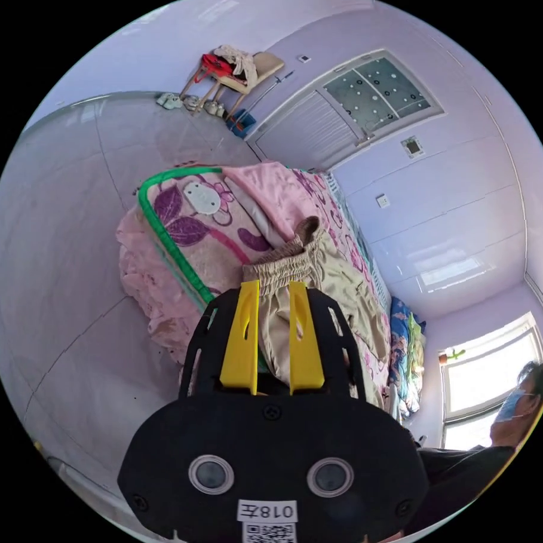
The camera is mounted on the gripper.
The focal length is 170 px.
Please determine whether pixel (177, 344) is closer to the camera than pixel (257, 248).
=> nope
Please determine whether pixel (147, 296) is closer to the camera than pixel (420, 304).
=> yep
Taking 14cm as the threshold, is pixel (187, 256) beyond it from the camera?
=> yep
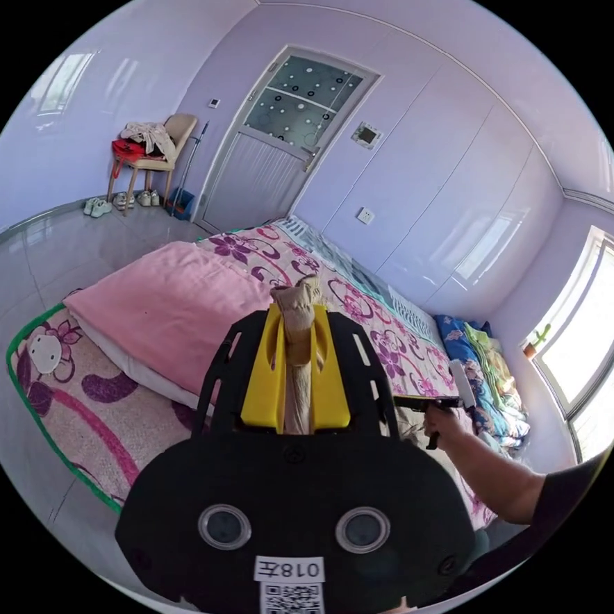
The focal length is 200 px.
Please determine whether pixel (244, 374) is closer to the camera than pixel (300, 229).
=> yep
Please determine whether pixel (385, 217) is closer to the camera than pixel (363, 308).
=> nope
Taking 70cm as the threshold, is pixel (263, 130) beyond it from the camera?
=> yep
